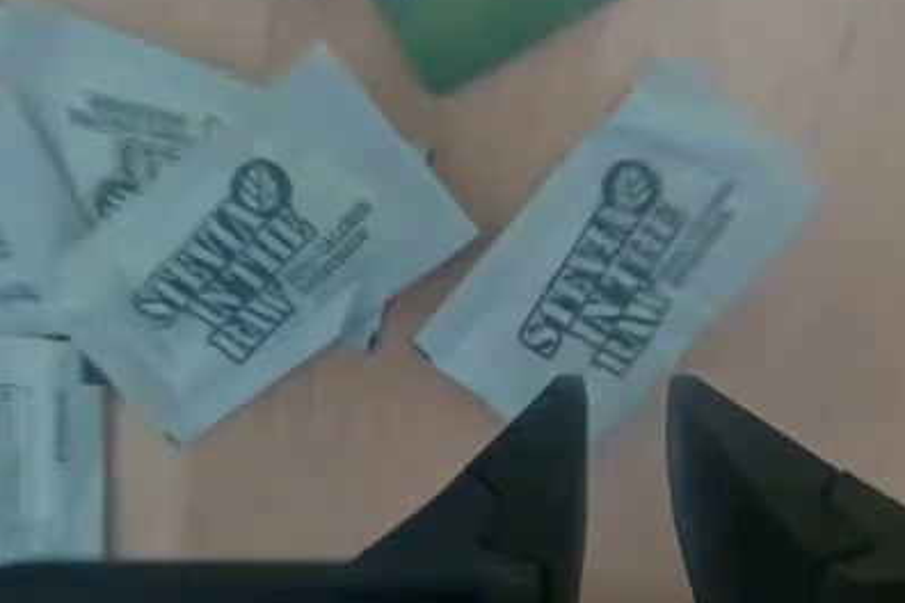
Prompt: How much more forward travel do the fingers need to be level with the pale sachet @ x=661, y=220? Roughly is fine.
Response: 2 cm

